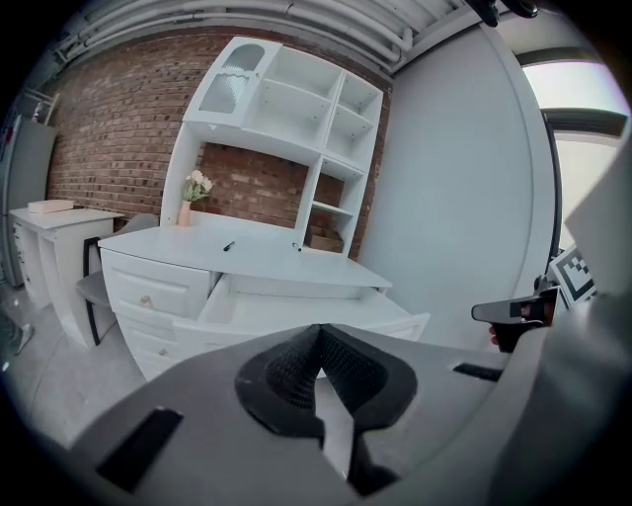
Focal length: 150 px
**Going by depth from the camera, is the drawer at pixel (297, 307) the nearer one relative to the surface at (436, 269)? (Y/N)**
Y

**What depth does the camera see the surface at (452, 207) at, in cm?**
The camera is 59 centimeters from the surface at (452, 207).

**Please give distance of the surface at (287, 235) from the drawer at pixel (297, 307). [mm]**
Straight line: 573 millimeters.

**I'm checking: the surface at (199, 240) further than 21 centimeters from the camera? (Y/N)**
Y

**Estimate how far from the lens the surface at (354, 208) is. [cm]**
About 83 centimeters.

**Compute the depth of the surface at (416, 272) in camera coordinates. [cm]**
76 centimeters from the camera.

